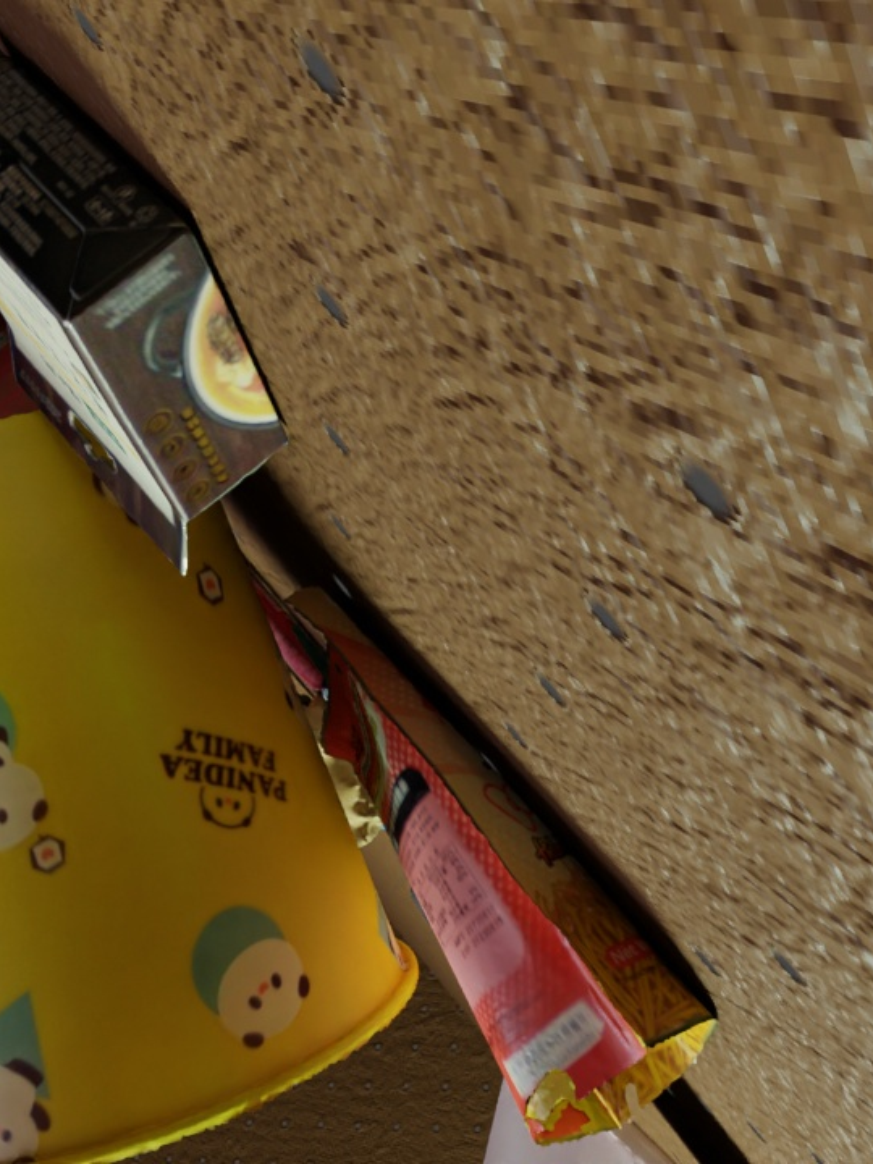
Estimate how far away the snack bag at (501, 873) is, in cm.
55.9
